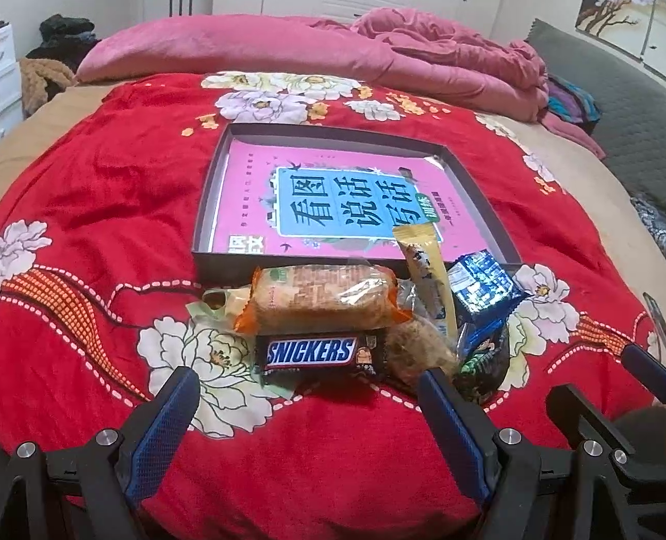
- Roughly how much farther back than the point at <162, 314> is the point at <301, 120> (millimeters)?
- 236mm
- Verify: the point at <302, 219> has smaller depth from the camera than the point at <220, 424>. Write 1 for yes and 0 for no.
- 0
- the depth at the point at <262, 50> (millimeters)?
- 571mm
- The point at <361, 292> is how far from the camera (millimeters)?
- 187mm
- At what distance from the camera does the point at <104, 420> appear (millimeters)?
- 147mm
